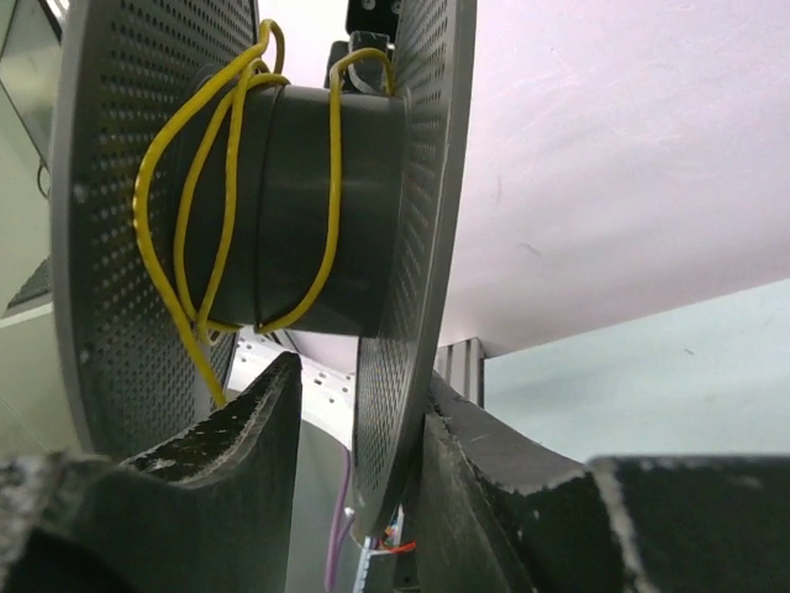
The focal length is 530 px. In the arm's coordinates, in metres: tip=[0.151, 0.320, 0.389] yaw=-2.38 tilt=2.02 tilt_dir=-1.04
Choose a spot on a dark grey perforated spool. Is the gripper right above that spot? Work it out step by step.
Dark grey perforated spool: pixel (446, 46)
Where the gripper would land: (349, 359)
Offset right in the picture ≈ 0.049 m
Offset up in the picture ≈ -0.026 m (as if seen from straight overhead; perspective puts the point's pixel above the landing spot)
Picture right, in the arm's axes = (cos(yaw), sin(yaw)) = (cos(-2.38), sin(-2.38)) = (-0.724, -0.690)
Picture up, in the arm's axes = (-sin(yaw), cos(yaw)) = (0.690, -0.724)
Move = offset right × picture right + offset up × picture up = 0.049 × (-0.724, -0.690) + (-0.026) × (0.690, -0.724) = (-0.053, -0.015) m
New position = tip + move = (0.151, 0.320) + (-0.053, -0.015) = (0.098, 0.305) m
Length of the move = √((-0.053)² + (-0.015)²) = 0.055 m
Lined up (within 0.02 m)? 0.055 ≥ 0.02, so no
